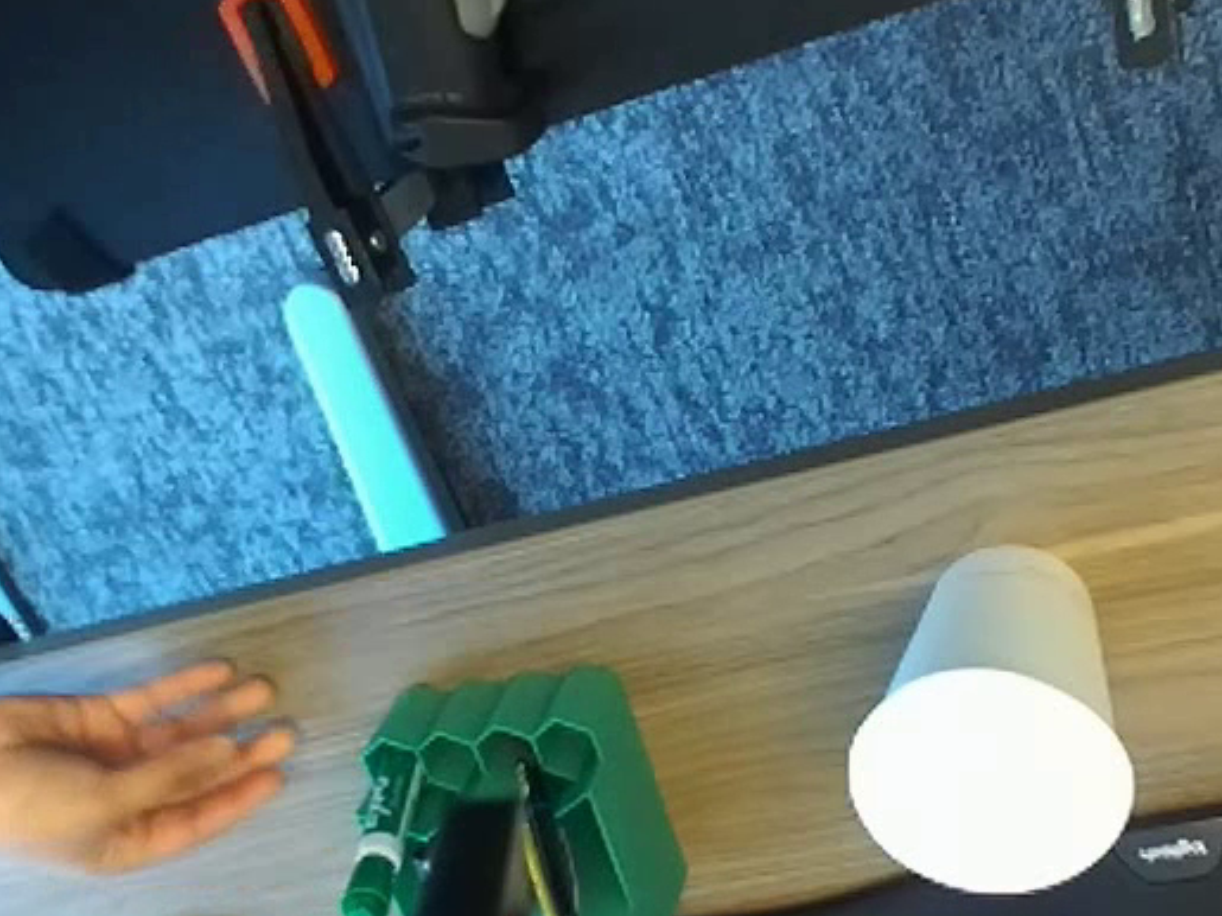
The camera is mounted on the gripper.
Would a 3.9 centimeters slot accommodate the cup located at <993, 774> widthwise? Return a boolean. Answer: false
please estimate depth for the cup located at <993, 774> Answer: 56 centimeters
